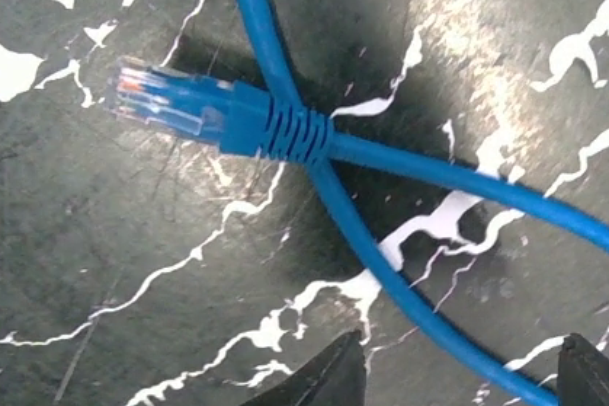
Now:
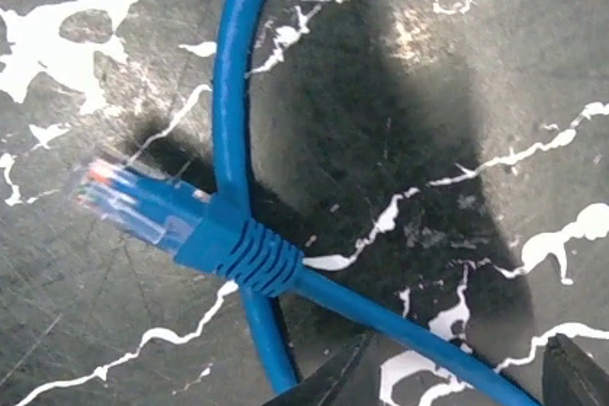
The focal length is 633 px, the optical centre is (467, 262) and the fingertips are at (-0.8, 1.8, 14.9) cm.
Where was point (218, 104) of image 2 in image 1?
out of view
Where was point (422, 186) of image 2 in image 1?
[439, 13]
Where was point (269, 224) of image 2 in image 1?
[305, 83]
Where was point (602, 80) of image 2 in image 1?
out of view
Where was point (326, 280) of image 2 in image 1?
[360, 139]
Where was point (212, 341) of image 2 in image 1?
[284, 205]
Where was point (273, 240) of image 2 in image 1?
[301, 111]
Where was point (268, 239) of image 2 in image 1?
[295, 111]
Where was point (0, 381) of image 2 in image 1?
[117, 276]
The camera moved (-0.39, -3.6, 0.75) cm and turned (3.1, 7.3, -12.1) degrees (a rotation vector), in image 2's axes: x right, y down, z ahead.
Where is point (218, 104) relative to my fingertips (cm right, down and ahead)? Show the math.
Match in image 1: out of view, so can't triangulate
Depth: about 12.5 cm
Right of the camera = (x - centre x) * depth / focal length = (218 - 467) * 12.5 / 633 = -4.9 cm
Down from the camera = (y - centre y) * depth / focal length = (104 - 262) * 12.5 / 633 = -3.1 cm
Offset = (right, down, depth) - fingertips = (-4.9, -3.1, 12.5) - (-0.8, 1.8, 14.9) = (-4.1, -4.9, -2.4) cm
Would closing now pinch that exact spot? no
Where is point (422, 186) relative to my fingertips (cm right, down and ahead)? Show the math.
Match in image 1: (439, 13)
Lens distortion: small
Corrected for the turn = (439, 13) rotated by (-3.1, -7.3, 12.1) degrees = (408, 41)
Disparity in y = 41 - 186 = -145 px
Pixels from centre = 41 - 262 = -221 px
Depth = (focal length * move down - pixels from centre * move ahead) / disparity = (633 * (-3.6) - (-221) * 0.75) / (-145) = (-2278.8 - (-165.75)) / (-145) = -2113.05 / (-145) = 14.6 cm
Right of the camera = (x - centre x) * depth / focal length = (422 - 467) * 14.6 / 633 = -1.0 cm
Down from the camera = (y - centre y) * depth / focal length = (186 - 262) * 14.6 / 633 = -1.8 cm
Offset = (right, down, depth) - fingertips = (-1.0, -1.8, 14.6) - (-0.8, 1.8, 14.9) = (-0.2, -3.6, -0.3) cm
Would closing now pinch that exact spot? no
